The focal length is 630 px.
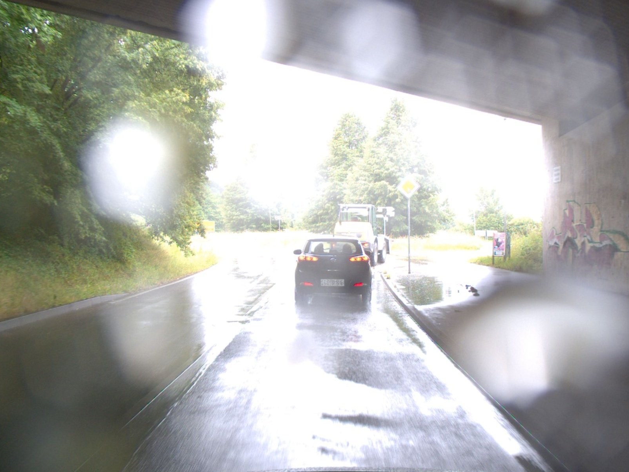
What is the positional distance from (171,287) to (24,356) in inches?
373

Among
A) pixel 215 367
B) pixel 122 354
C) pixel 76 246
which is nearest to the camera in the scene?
pixel 215 367

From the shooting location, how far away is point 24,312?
1089 centimetres

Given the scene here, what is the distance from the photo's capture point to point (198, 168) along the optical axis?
20440 millimetres

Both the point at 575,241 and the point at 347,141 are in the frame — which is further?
the point at 347,141

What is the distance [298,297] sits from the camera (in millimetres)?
13306

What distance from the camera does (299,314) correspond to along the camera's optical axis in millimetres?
13299

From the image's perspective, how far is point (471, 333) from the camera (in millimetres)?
8971

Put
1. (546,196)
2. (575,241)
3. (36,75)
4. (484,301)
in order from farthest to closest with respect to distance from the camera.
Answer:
(546,196) → (575,241) → (36,75) → (484,301)

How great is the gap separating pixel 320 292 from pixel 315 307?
0.33 metres

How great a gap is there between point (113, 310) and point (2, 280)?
4.38 meters

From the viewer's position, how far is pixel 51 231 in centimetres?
1965

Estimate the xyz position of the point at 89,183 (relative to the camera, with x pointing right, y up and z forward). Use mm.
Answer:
(-6689, 1487, 19131)

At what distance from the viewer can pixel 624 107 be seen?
13.5 metres

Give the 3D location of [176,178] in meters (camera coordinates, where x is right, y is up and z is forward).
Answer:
(-4.37, 1.75, 20.31)

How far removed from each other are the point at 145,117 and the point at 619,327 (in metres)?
11.5

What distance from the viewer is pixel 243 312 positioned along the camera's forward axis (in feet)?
39.5

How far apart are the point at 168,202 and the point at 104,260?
2.77m

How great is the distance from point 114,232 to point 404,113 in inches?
1370

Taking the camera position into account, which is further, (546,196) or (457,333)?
(546,196)

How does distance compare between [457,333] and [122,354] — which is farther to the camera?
[457,333]

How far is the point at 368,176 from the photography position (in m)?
51.8

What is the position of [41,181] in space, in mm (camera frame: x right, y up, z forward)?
(-6847, 1305, 16219)
